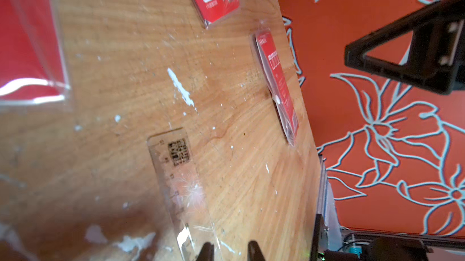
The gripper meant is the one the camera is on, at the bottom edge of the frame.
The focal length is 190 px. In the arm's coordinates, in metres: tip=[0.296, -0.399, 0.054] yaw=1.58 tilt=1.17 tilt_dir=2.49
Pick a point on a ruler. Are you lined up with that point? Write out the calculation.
Ruler: at (168, 146)
Going straight down, the gripper lands at: (183, 245)
Gap right in the image ~ -0.019 m
Gap up in the image ~ 0.052 m
Image right, in the arm's axes = (cos(yaw), sin(yaw)) = (cos(1.58), sin(1.58)) = (-0.009, 1.000)
Image up, in the arm's axes = (-sin(yaw), cos(yaw)) = (-1.000, -0.009)
Move = gap right * image right + gap up * image up = -0.019 * (-0.009, 1.000) + 0.052 * (-1.000, -0.009) = (-0.052, -0.019) m
Target = tip + move = (0.296, -0.399) + (-0.052, -0.019) = (0.244, -0.418) m
Length of the move = sqrt((-0.052)**2 + (-0.019)**2) = 0.055 m
Lined up (within 0.02 m)? 0.055 >= 0.02, so no
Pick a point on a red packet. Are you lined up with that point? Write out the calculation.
Red packet: at (268, 57)
Going straight down, the gripper lands at: (183, 245)
Gap right in the image ~ 0.117 m
Gap up in the image ~ 0.209 m
Image right, in the arm's axes = (cos(yaw), sin(yaw)) = (cos(1.58), sin(1.58)) = (-0.009, 1.000)
Image up, in the arm's axes = (-sin(yaw), cos(yaw)) = (-1.000, -0.009)
Move = gap right * image right + gap up * image up = 0.117 * (-0.009, 1.000) + 0.209 * (-1.000, -0.009) = (-0.210, 0.115) m
Target = tip + move = (0.296, -0.399) + (-0.210, 0.115) = (0.086, -0.284) m
Length of the move = sqrt((-0.210)**2 + 0.115**2) = 0.239 m
Lined up (within 0.02 m)? 0.239 >= 0.02, so no
